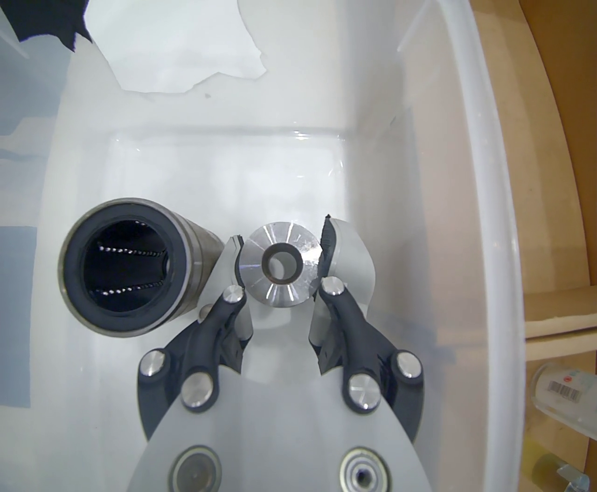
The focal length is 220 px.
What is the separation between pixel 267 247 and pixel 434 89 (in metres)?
0.09

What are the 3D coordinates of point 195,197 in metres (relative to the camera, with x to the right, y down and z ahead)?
(-0.067, -0.028, 0.155)

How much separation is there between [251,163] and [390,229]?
0.10 m

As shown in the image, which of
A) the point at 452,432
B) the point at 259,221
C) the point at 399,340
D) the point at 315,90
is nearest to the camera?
the point at 452,432

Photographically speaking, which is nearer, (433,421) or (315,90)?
(433,421)

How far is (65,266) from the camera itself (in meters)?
0.08

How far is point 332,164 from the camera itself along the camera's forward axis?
163 millimetres

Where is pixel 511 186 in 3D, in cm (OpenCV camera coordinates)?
(17.7, -4.1, 16.7)

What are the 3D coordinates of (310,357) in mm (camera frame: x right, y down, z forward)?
(13, 80, 148)

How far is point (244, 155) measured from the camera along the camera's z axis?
161 mm

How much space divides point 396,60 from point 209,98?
0.10 m

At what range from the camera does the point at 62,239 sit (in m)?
0.15

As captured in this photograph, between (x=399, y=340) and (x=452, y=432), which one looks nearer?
(x=452, y=432)

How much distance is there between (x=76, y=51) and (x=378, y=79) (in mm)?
148

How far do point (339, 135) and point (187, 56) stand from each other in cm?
10.5

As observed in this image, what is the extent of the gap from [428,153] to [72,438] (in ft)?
0.87

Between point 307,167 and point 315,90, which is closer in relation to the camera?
point 315,90

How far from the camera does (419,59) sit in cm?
8.5

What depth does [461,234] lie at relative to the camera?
0.225 feet

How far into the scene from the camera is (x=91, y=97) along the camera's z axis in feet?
0.41

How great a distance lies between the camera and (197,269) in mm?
87

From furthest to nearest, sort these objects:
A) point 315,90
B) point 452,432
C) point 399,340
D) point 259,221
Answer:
point 259,221
point 315,90
point 399,340
point 452,432

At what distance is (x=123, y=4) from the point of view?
0.255 feet
